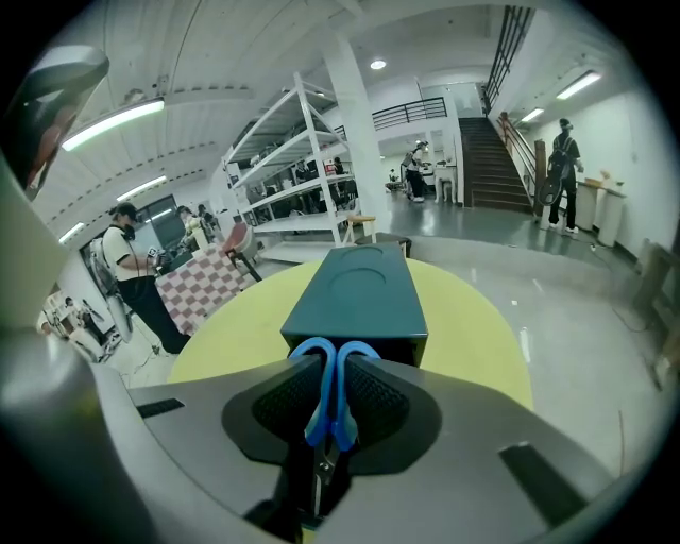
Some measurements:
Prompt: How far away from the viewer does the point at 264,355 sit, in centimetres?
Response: Close to 22.5 centimetres.

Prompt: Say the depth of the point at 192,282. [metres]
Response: Roughly 0.976 metres from the viewpoint.

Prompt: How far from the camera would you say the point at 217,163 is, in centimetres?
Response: About 301.2 centimetres from the camera.

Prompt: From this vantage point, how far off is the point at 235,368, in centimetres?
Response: Somewhere near 20.8 centimetres.

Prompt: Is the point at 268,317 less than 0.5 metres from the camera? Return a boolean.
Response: true

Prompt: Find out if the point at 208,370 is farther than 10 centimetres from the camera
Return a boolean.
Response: true

